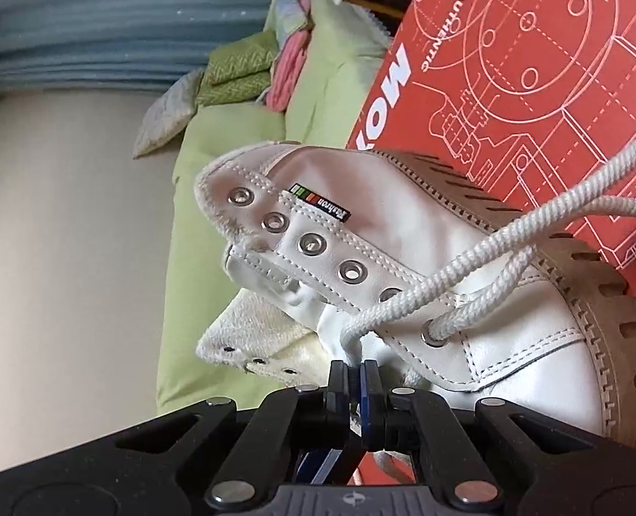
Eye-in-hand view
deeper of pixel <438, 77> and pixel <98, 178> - Pixel <98, 178>
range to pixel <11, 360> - 46.9 inches
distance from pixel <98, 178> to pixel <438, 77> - 78.2 inches
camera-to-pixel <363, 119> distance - 14.3 inches
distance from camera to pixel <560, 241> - 5.5 inches
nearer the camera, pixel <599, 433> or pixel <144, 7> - Pixel <599, 433>
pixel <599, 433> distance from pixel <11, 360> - 67.0 inches
